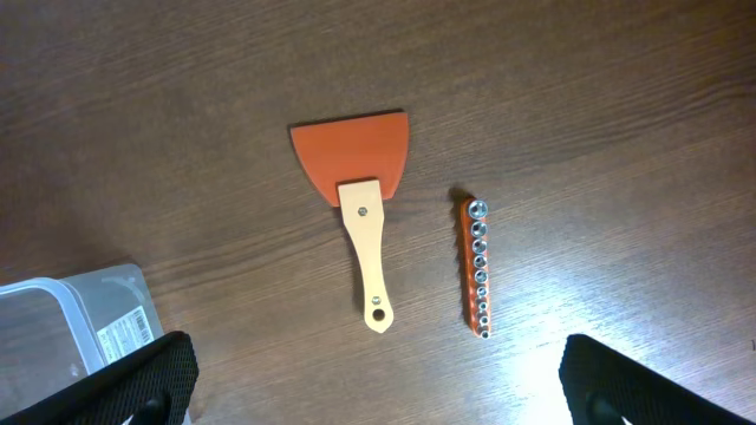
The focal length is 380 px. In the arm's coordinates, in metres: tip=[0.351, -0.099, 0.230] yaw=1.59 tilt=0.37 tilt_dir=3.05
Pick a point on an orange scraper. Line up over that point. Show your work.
Orange scraper: pixel (360, 201)
Going straight down, the gripper lands at: (365, 235)
Error right in the image ≈ -0.003 m
Error up in the image ≈ 0.029 m
Image right, in the arm's axes = (cos(yaw), sin(yaw)) = (cos(1.59), sin(1.59)) = (-0.019, 1.000)
Image up, in the arm's axes = (-sin(yaw), cos(yaw)) = (-1.000, -0.019)
Move = error right * image right + error up * image up = -0.003 * (-0.019, 1.000) + 0.029 * (-1.000, -0.019) = (-0.029, -0.004) m
Goal = tip + move = (0.351, -0.099) + (-0.029, -0.004) = (0.322, -0.103) m
Distance to move = sqrt((-0.029)^2 + (-0.004)^2) = 0.029 m
Lined up before moving (within 0.02 m)? 0.029 >= 0.02, so no
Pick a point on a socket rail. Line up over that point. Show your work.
Socket rail: pixel (475, 266)
Going straight down, the gripper lands at: (365, 235)
Error right in the image ≈ 0.095 m
Error up in the image ≈ -0.026 m
Image right, in the arm's axes = (cos(yaw), sin(yaw)) = (cos(1.59), sin(1.59)) = (-0.019, 1.000)
Image up, in the arm's axes = (-sin(yaw), cos(yaw)) = (-1.000, -0.019)
Move = error right * image right + error up * image up = 0.095 * (-0.019, 1.000) + (-0.026) * (-1.000, -0.019) = (0.024, 0.095) m
Goal = tip + move = (0.351, -0.099) + (0.024, 0.095) = (0.375, -0.004) m
Distance to move = sqrt(0.024^2 + 0.095^2) = 0.098 m
Lined up before moving (within 0.02 m)? 0.098 >= 0.02, so no
